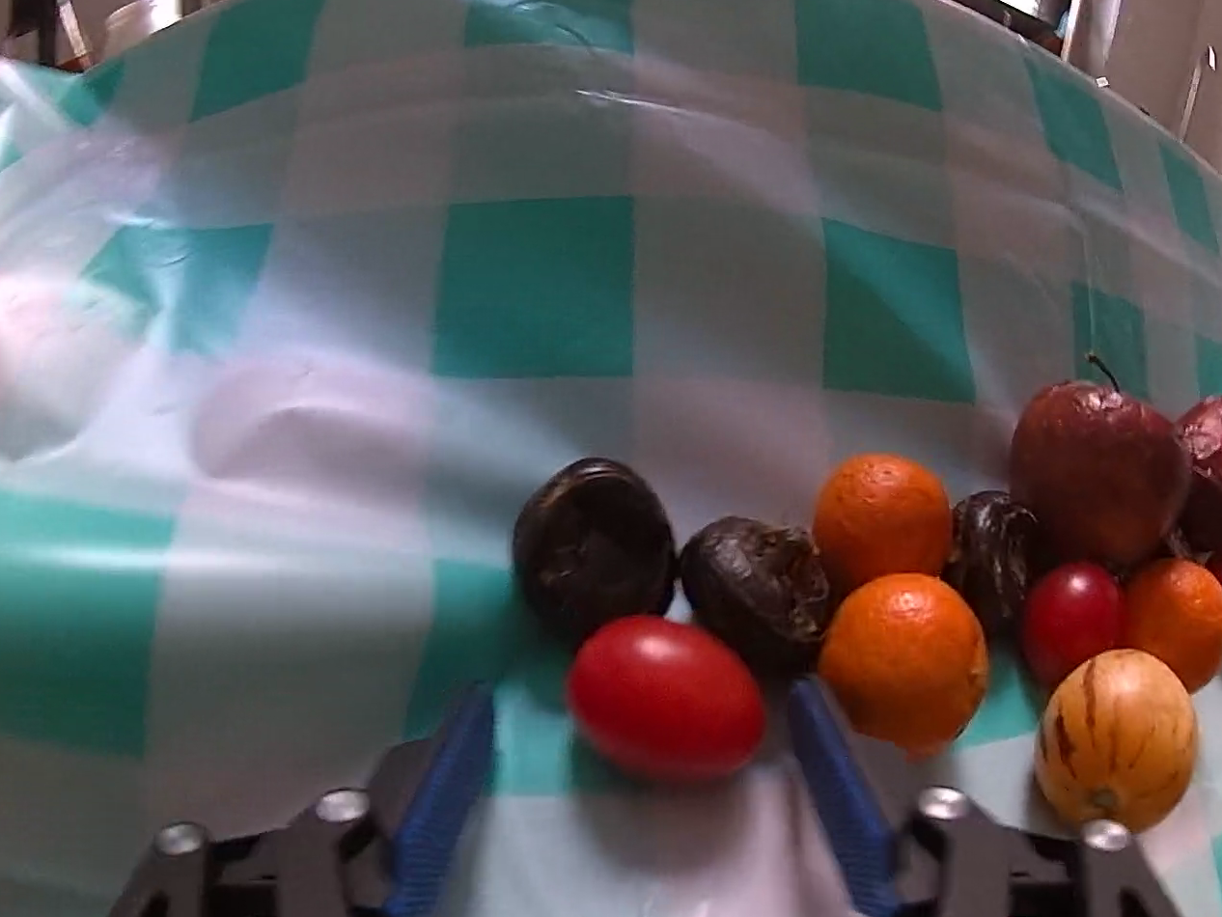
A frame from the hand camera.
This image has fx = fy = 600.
Loading items starting from the right side of the image, is the orange at <902, 657> loaded before or after the dark wrinkled fruit at <591, 536>? before
In a copy of this image mirrored top-to-bottom, is the red tomato at <660, 697> to the left or right of the orange at <902, 657>? left
